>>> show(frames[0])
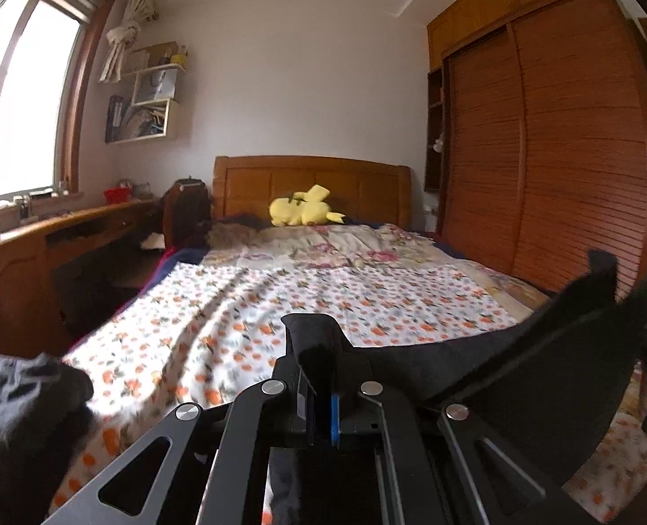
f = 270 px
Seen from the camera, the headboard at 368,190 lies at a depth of 2.00 metres.
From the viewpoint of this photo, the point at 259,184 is 1.88 metres away.
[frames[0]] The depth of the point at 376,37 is 1.73 metres.
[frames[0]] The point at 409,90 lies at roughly 1.90 metres from the camera.
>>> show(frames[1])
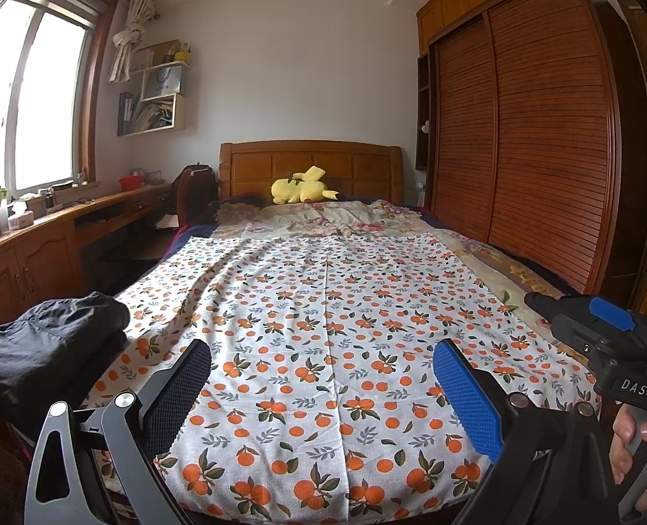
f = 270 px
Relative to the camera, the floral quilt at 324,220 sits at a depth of 1.68 metres.
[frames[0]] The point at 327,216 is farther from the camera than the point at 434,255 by 0.34 metres.
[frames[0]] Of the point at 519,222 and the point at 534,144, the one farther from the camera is the point at 519,222.
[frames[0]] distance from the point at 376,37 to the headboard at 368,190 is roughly 1.43 metres
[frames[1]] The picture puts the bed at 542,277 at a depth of 0.77 metres.
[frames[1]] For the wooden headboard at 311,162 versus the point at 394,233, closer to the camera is the point at 394,233.
